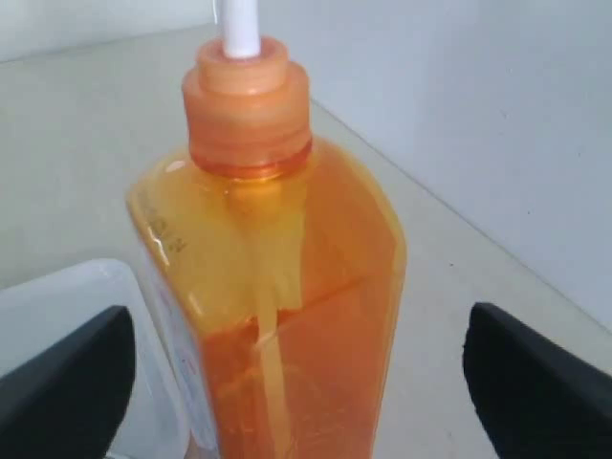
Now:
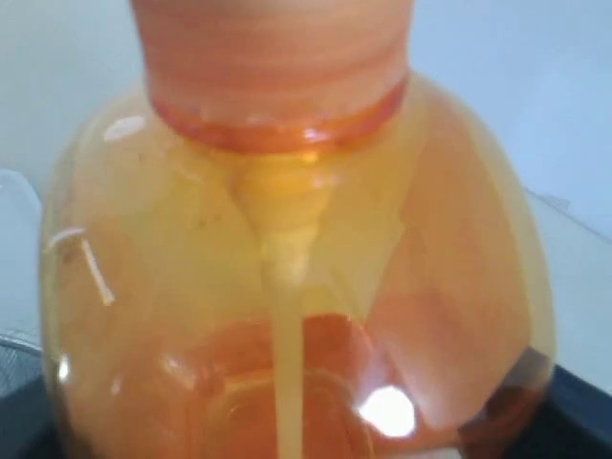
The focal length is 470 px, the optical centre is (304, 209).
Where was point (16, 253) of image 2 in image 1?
hidden
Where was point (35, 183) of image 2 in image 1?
[145, 285]
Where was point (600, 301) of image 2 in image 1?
out of view
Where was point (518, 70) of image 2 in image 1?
out of view
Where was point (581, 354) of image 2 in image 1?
out of view
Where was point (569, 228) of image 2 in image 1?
out of view
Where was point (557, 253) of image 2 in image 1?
out of view
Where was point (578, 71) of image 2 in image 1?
out of view
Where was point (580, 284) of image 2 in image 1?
out of view
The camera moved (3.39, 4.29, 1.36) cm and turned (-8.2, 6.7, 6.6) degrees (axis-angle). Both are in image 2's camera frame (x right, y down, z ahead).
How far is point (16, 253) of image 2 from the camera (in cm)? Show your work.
Match in image 1: hidden, so can't triangulate
Depth by eye ~ 30.7 cm
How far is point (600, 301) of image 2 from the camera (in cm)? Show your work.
Match in image 1: out of view, so can't triangulate
Depth by eye ~ 29.4 cm
